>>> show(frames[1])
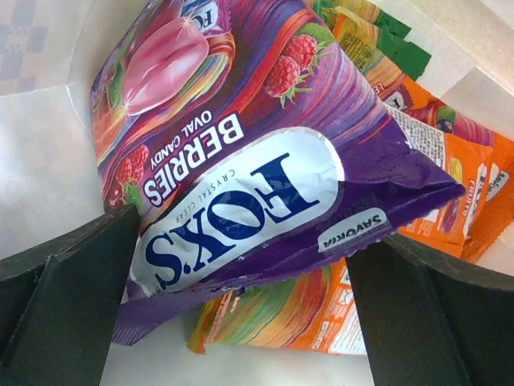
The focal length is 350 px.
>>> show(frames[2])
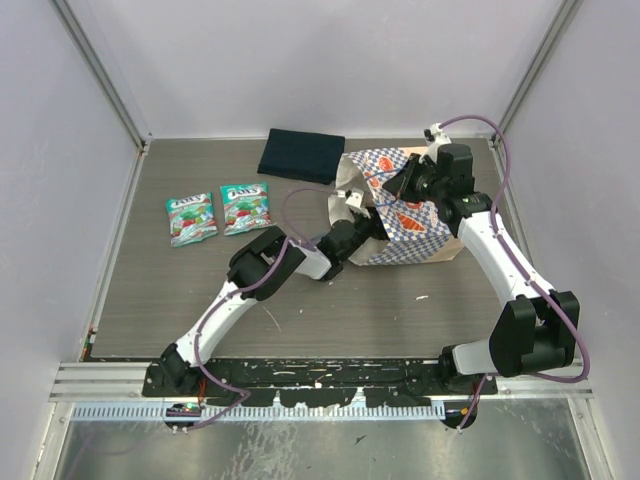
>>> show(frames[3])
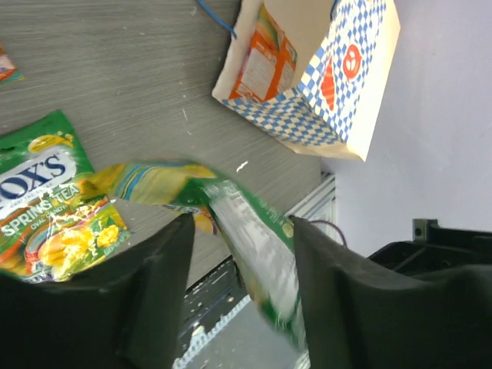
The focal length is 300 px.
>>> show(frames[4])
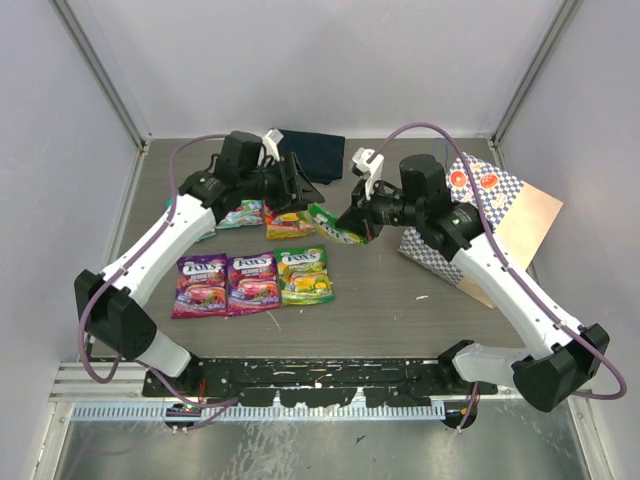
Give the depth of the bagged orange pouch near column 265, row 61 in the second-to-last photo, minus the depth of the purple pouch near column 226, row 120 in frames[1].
0.379m.

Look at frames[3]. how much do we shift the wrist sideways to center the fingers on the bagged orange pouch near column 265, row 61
0.032m to the right.

